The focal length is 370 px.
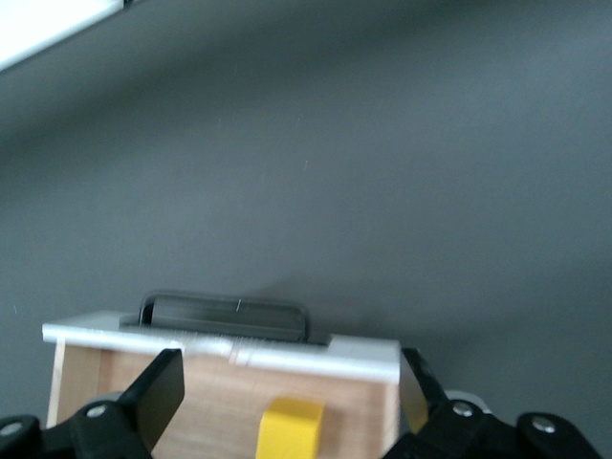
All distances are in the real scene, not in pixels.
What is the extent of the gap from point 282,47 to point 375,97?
138mm

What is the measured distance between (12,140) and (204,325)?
1.300 feet

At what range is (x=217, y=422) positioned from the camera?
37.0 cm

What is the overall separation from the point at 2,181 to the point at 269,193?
40.4cm

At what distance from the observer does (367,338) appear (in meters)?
0.462

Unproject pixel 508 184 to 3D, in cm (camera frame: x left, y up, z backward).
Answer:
(-23.9, 5.6, -44.0)

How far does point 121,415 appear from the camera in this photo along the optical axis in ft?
0.341

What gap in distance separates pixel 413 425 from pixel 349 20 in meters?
0.477

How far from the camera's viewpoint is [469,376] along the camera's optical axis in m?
0.445

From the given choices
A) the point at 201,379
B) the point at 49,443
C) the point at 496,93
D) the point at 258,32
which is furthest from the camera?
the point at 258,32

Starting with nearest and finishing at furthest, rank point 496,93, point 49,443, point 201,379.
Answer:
point 49,443 → point 201,379 → point 496,93

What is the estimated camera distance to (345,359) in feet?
0.973

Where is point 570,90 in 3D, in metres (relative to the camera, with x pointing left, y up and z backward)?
(-0.308, 0.166, -0.431)

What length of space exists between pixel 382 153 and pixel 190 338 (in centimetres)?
30.5

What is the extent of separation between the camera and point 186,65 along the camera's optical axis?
1.634 feet

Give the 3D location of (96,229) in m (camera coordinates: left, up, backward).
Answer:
(0.297, 0.001, -0.514)

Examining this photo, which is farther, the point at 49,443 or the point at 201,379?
the point at 201,379

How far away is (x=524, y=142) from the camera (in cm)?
43.8

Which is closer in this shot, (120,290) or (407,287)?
(407,287)

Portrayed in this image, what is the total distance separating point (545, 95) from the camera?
0.435 m

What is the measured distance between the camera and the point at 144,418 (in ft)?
0.387

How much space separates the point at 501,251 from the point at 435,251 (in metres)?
0.077
